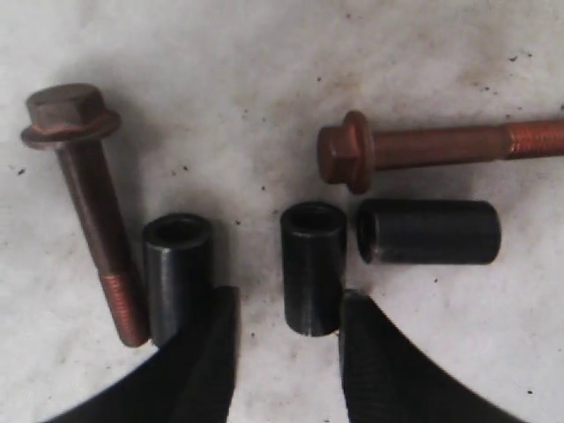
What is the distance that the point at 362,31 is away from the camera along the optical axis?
0.339 feet

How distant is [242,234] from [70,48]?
0.063 meters

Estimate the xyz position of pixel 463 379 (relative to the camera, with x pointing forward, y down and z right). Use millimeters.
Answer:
(158, 67, 65)

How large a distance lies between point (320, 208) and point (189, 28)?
0.183 feet

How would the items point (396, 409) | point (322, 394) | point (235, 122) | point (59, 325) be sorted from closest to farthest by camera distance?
point (396, 409) → point (235, 122) → point (59, 325) → point (322, 394)

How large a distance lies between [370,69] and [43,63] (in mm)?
76

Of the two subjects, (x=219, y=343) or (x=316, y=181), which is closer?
(x=219, y=343)

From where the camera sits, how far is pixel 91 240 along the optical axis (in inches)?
4.33

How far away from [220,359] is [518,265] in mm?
103

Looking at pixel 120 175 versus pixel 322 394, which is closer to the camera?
pixel 120 175

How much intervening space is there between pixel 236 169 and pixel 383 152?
0.125 feet

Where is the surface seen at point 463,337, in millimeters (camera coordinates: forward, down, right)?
(149, 49, 61)

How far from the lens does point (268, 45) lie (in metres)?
0.103

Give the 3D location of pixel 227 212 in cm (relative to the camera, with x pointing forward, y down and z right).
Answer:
(12.0, 0.6, -1.5)

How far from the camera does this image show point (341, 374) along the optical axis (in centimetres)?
10.9

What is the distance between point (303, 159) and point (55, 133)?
0.058 metres

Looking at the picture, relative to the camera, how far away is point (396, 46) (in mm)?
106

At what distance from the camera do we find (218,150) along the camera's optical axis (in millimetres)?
112

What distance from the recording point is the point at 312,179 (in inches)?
4.67

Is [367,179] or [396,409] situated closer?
[396,409]

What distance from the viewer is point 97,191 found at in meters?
0.105

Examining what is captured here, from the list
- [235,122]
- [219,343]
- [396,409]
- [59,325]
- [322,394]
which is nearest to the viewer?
[396,409]

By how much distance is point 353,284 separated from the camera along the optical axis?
0.135 meters
